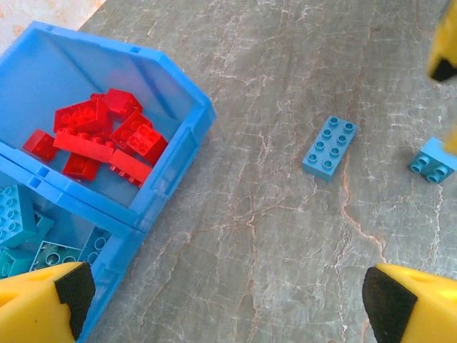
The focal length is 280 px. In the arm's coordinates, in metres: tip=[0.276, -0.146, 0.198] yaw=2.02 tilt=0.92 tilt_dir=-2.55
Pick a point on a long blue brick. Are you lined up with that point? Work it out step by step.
Long blue brick: pixel (330, 146)
Where the gripper would land if lowered vertically: (269, 297)
Offset right in the image ≈ 0.074 m
Offset up in the image ≈ 0.139 m
Image right, in the arm's axes = (cos(yaw), sin(yaw)) = (cos(2.02), sin(2.02)) = (-0.434, 0.901)
Image up, in the arm's axes = (-sin(yaw), cos(yaw)) = (-0.901, -0.434)
Move = offset right * image right + offset up * image up = 0.074 * (-0.434, 0.901) + 0.139 * (-0.901, -0.434) = (-0.157, 0.006) m
Goal = tip + move = (0.276, -0.146) + (-0.157, 0.006) = (0.119, -0.140) m
Distance to move = sqrt((-0.157)^2 + 0.006^2) = 0.157 m
Lined up (within 0.02 m)? 0.157 >= 0.02, so no
